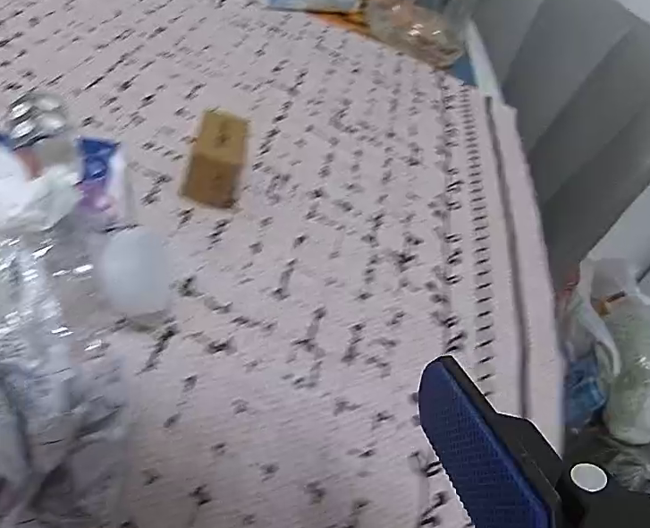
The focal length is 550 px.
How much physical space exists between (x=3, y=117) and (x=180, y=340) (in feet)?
0.56

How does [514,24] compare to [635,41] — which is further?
[514,24]

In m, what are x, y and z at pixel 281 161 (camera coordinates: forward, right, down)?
(0.340, -0.027, -0.064)

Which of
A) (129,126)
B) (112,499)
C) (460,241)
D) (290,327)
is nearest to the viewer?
(112,499)

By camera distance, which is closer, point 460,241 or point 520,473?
point 520,473

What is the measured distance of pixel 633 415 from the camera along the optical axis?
91.2 cm

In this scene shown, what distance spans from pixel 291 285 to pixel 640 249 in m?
1.24

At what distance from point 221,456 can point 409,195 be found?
9.03 inches

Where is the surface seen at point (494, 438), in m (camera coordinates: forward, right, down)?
(0.090, 0.031, 0.030)

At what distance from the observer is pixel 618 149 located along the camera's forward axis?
692 mm

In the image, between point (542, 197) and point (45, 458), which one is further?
point (542, 197)

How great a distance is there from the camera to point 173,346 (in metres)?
0.22

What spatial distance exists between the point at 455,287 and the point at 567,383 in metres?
0.88

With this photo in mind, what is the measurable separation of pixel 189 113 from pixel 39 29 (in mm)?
144

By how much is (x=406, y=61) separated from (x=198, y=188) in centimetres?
36.0

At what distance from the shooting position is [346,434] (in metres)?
0.23

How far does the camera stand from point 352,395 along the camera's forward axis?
0.24m

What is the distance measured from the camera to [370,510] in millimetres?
209

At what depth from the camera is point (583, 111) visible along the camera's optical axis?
78.9cm

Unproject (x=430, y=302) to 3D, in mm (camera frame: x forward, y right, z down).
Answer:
(306, 60, 22)

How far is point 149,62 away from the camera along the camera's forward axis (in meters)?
0.37

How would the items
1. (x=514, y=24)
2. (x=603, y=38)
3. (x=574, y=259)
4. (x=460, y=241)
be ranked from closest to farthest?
(x=460, y=241)
(x=574, y=259)
(x=603, y=38)
(x=514, y=24)

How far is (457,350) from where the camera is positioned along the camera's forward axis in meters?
0.29
